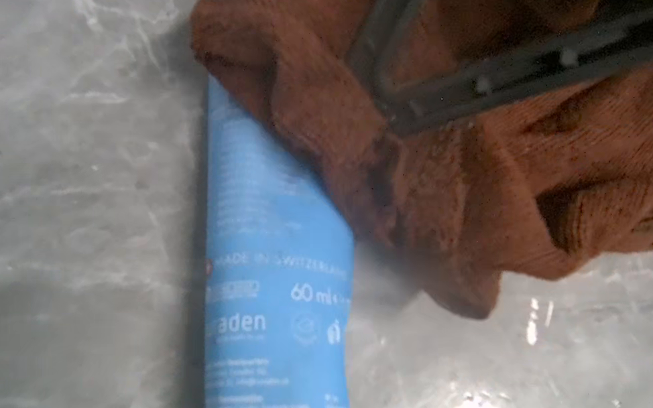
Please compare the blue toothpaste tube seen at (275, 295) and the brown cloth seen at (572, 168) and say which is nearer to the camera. The blue toothpaste tube
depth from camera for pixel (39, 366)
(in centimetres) 9.1 cm
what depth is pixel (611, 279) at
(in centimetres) 13.9 cm
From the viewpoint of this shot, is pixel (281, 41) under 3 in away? No
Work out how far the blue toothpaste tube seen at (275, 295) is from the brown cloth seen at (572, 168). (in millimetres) 86 mm
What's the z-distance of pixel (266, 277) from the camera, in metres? 0.090 m
